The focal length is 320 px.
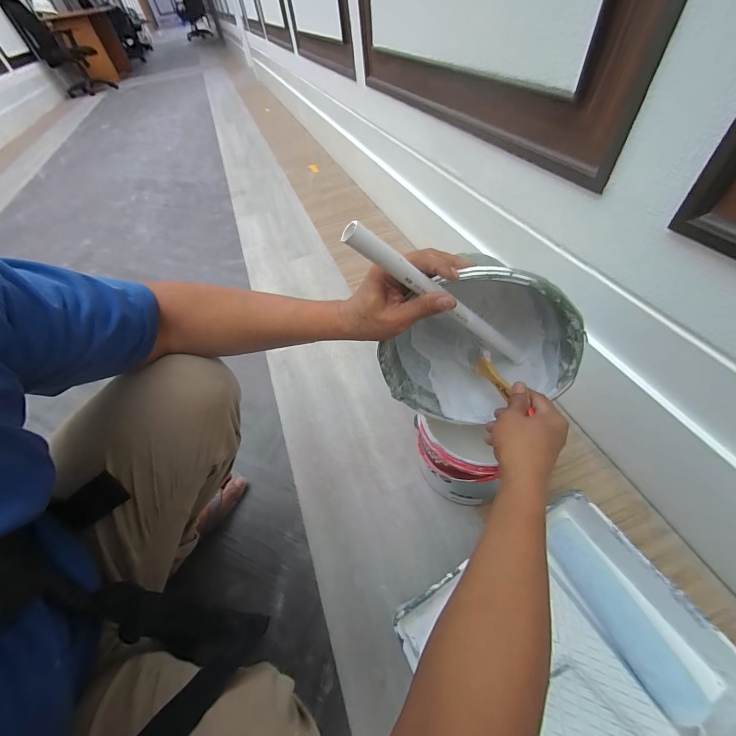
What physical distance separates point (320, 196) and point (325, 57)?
0.56 meters

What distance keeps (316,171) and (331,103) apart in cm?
29.7

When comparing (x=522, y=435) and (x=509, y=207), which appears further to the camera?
(x=509, y=207)

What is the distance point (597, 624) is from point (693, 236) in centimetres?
52.7

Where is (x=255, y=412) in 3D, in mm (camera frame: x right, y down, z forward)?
(-274, 108, 783)

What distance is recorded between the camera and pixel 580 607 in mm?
466

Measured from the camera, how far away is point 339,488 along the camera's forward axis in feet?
2.11

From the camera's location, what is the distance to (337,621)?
20.36 inches

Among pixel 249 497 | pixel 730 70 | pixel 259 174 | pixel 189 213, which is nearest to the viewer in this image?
pixel 730 70

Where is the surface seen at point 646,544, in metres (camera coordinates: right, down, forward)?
(0.455, 0.289, 0.526)

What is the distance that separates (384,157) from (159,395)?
4.098ft

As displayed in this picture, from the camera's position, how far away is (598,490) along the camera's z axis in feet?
1.94

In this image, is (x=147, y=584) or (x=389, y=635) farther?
(x=389, y=635)

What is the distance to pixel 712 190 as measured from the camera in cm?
35.6

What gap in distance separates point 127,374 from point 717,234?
2.219ft

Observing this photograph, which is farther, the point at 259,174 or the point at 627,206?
the point at 259,174

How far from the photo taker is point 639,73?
1.247 ft

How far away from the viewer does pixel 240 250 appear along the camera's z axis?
52.72 inches

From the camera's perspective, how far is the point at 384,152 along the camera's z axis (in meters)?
1.22

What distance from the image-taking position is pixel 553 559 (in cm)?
50.1

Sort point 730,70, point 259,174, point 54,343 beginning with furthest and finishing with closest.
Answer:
point 259,174
point 730,70
point 54,343

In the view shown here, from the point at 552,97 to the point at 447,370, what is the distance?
0.45 metres

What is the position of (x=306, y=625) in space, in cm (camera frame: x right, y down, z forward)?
(-9.9, 41.2, 51.6)
